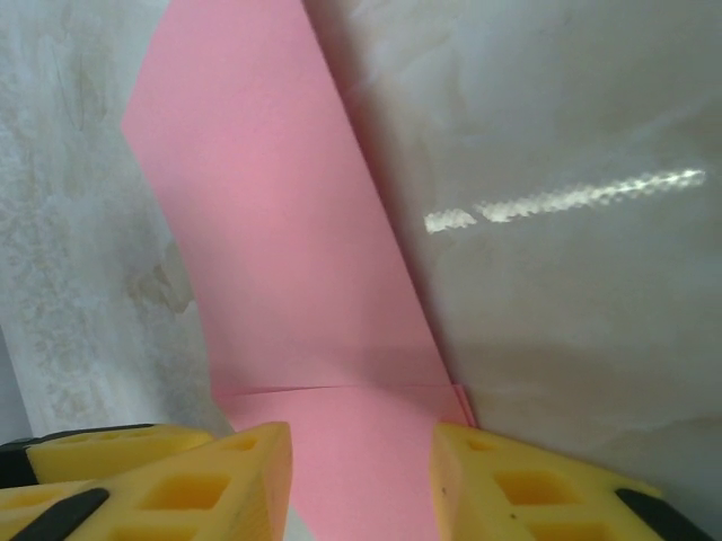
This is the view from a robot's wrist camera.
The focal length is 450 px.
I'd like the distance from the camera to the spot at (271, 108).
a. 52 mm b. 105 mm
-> b
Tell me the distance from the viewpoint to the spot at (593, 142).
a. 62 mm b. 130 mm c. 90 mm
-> a
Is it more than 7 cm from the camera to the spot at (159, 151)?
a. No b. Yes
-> b
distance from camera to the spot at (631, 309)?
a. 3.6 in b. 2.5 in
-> b
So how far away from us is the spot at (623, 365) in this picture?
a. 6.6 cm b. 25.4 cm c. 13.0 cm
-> a
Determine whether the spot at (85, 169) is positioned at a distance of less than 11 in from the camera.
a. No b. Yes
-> b
